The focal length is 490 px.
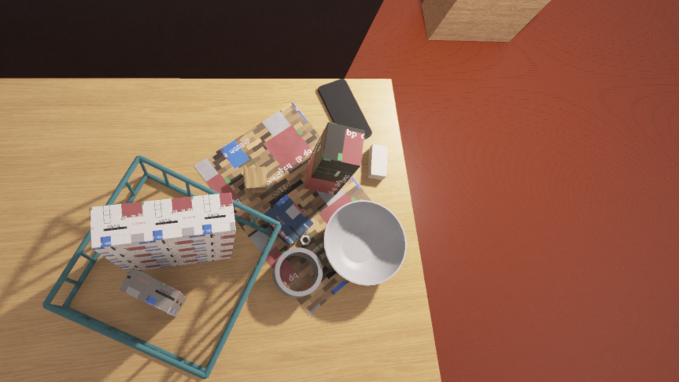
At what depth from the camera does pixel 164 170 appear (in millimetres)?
866

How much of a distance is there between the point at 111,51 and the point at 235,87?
1.483 feet

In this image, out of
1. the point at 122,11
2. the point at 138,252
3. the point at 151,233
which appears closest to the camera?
the point at 151,233

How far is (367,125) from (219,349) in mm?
573

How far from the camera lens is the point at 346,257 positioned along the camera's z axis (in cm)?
101.2

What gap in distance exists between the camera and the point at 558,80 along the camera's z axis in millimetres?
2350

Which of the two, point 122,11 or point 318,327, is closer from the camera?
point 318,327

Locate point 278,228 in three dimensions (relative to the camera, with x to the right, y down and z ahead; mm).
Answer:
(-112, 69, 885)

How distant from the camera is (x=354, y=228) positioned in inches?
40.68

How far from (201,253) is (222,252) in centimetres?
4.2

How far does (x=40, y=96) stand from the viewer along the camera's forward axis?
3.148 ft

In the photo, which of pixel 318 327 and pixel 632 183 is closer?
pixel 318 327

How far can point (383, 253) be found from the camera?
102.6 cm

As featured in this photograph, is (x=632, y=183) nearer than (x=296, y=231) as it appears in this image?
No

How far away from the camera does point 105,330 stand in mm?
774

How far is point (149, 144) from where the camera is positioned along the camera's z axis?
98.5 cm

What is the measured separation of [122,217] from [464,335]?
1.545 m

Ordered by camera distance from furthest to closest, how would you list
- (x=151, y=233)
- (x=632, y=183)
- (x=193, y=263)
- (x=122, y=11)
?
(x=632, y=183)
(x=122, y=11)
(x=193, y=263)
(x=151, y=233)

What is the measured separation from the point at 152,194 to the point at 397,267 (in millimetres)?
510

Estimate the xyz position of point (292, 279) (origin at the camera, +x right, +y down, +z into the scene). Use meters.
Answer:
(-0.095, 0.178, 0.978)

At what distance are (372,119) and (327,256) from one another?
1.171 ft

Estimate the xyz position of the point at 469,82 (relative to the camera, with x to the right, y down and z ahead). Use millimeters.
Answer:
(593, -496, 2223)

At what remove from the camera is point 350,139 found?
879 mm
